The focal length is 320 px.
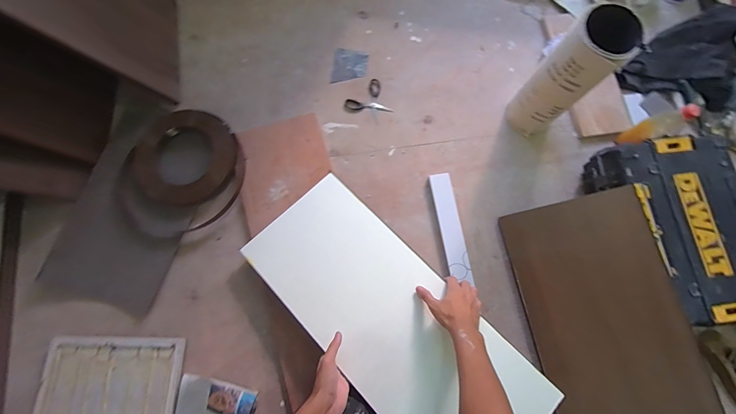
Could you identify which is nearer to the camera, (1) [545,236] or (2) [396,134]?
(1) [545,236]

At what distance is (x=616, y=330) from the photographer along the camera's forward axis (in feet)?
2.249

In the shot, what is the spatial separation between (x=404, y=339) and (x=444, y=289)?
134mm

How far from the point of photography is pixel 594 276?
0.702m

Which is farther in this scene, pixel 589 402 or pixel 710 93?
pixel 710 93

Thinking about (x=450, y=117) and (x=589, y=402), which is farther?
(x=450, y=117)

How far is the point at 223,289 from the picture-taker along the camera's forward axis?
810mm

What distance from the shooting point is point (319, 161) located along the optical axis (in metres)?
0.853

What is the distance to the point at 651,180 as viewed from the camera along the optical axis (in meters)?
0.746

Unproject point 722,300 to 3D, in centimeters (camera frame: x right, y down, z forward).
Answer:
(75.9, 20.1, 68.8)

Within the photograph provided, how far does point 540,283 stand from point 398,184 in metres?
0.418

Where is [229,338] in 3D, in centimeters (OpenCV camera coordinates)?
(-33.6, 31.8, 77.8)

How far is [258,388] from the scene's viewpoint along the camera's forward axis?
746mm

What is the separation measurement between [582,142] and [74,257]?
1376mm

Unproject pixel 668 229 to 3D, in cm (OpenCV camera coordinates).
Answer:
(67.9, 5.0, 72.6)

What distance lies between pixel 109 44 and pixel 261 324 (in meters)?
0.897

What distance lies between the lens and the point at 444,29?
973 mm

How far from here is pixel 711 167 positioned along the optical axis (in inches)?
29.84

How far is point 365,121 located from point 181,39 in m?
0.606

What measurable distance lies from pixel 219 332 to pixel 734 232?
121.3cm

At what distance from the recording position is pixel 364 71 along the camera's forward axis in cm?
93.3
